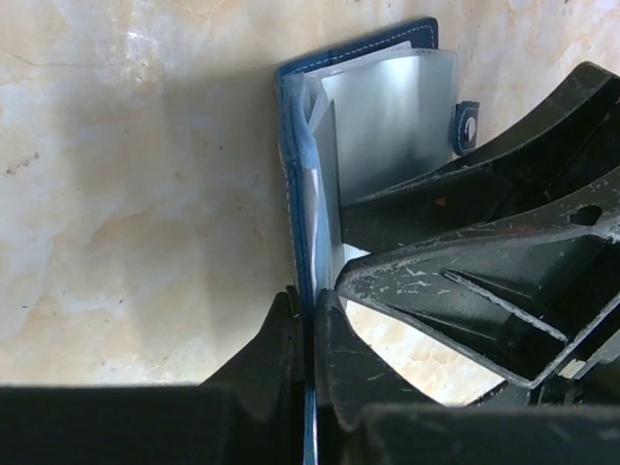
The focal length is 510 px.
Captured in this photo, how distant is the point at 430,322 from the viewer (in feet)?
0.591

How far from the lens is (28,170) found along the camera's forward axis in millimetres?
134

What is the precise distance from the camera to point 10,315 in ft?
0.466

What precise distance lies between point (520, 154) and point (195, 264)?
0.127 metres

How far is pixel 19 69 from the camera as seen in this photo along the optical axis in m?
0.125

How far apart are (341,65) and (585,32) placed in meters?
0.199

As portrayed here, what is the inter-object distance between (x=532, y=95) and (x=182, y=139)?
8.32 inches

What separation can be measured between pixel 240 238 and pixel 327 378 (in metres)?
0.108

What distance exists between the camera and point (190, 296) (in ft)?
0.590

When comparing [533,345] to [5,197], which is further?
[533,345]

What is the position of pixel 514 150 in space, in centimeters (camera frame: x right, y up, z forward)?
(7.7, 3.1, 19.1)

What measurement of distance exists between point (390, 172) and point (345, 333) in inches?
4.63

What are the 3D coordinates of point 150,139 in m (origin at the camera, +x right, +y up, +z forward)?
(-0.048, 0.028, 0.153)

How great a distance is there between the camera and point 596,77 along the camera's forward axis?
187mm

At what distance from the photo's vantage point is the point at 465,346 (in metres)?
0.181

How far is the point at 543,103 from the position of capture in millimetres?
201

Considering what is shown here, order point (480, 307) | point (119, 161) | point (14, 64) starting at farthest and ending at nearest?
point (480, 307), point (119, 161), point (14, 64)

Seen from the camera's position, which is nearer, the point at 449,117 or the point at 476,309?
the point at 476,309

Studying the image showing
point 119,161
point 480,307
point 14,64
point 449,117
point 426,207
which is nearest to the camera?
point 14,64

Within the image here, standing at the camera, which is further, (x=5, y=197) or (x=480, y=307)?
(x=480, y=307)

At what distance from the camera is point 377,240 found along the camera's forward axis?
20.4 centimetres

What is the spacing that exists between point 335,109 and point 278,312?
0.090m

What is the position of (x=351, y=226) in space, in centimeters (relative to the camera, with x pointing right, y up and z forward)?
(1.6, 0.2, 19.9)
